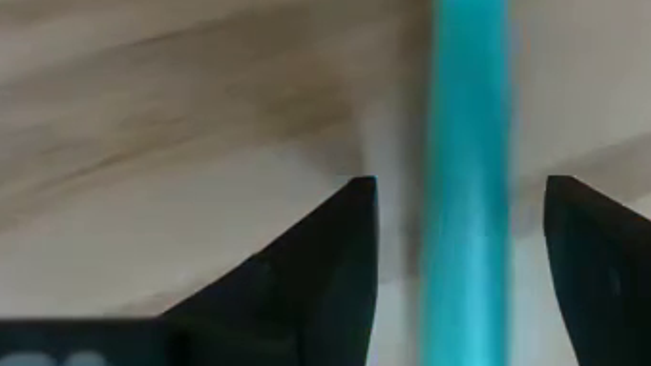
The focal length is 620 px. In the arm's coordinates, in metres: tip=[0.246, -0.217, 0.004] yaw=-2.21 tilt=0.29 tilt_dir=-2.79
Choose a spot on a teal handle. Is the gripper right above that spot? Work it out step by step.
Teal handle: at (464, 130)
Where the gripper would land: (458, 181)
Gap right in the picture ~ 0.001 m
Gap up in the picture ~ 0.010 m
Picture right, in the arm's axes = (cos(yaw), sin(yaw)) = (cos(-2.21), sin(-2.21)) = (-0.597, -0.803)
Picture up, in the arm's axes = (-sin(yaw), cos(yaw)) = (0.803, -0.597)
Move = gap right * picture right + gap up * picture up = 0.001 * (-0.597, -0.803) + 0.010 * (0.803, -0.597) = (0.007, -0.007) m
New position = tip + move = (0.246, -0.217) + (0.007, -0.007) = (0.253, -0.224) m
Distance to move = sqrt(0.007**2 + (-0.007)**2) = 0.010 m
Lined up (within 0.02 m)? 0.010 < 0.02, so yes
